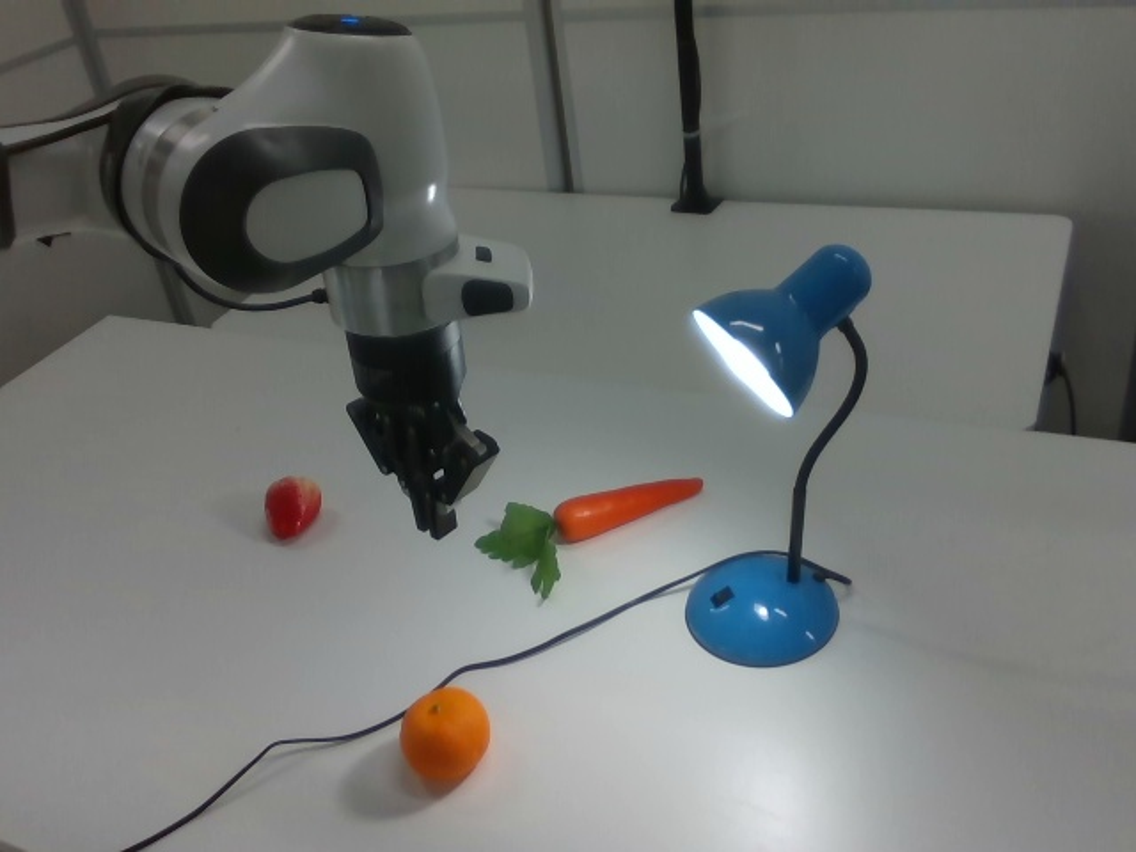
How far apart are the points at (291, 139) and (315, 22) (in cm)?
7.4
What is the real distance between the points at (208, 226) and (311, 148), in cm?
6.7
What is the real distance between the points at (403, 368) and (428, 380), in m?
0.019
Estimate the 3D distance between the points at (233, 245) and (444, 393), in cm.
18.8
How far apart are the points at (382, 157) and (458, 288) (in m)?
0.094
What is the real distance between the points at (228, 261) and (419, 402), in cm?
17.3
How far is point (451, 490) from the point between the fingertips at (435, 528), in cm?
7.1
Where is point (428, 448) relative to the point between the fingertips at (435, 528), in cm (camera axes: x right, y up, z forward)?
0.3, 6.0, -6.5
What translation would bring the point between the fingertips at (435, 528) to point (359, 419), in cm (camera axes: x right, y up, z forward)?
-5.2, 8.0, -2.3
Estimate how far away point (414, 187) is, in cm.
61.9
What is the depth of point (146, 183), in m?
0.570
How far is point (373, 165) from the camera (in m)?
0.591
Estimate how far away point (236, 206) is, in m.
0.543
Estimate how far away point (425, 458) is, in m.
0.733
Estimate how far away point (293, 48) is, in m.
0.576
